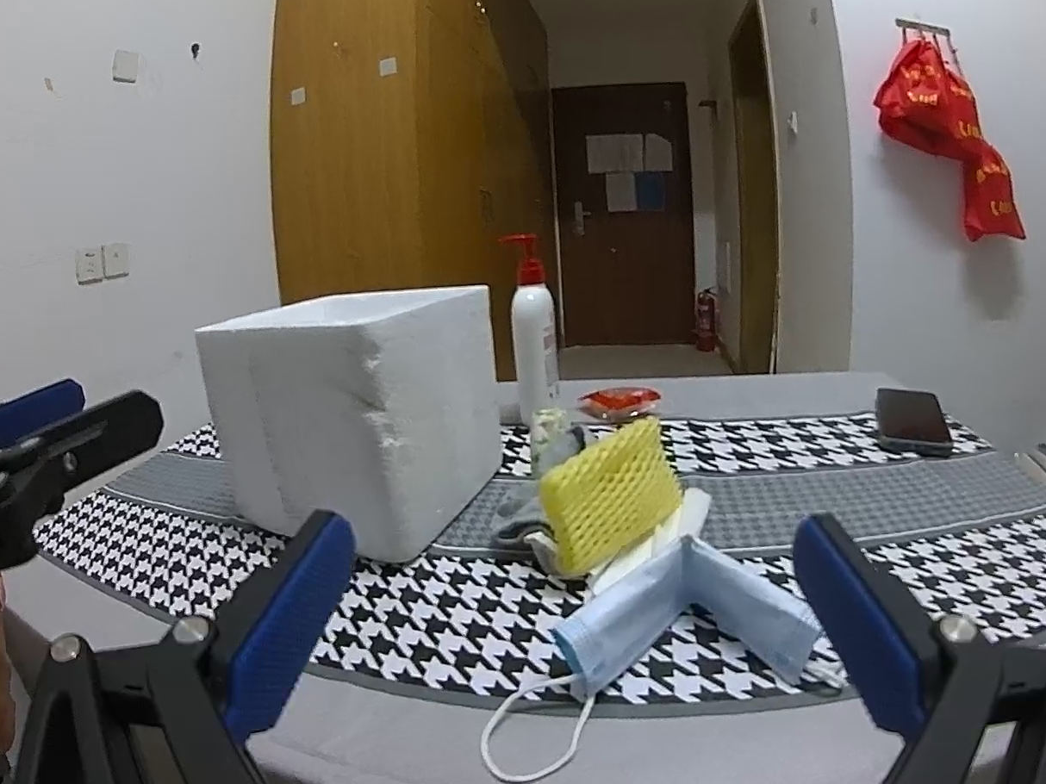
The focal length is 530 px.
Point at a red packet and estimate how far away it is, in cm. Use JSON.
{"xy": [622, 401], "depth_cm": 55.7}
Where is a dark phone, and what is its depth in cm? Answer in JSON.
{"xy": [910, 423], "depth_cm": 45.3}
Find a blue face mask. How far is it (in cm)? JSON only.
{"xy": [648, 600], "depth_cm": 23.9}
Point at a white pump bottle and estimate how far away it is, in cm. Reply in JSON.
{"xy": [532, 346], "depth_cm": 53.8}
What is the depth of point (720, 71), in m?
2.955
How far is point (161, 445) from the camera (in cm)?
109.7
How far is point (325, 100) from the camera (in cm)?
148.2
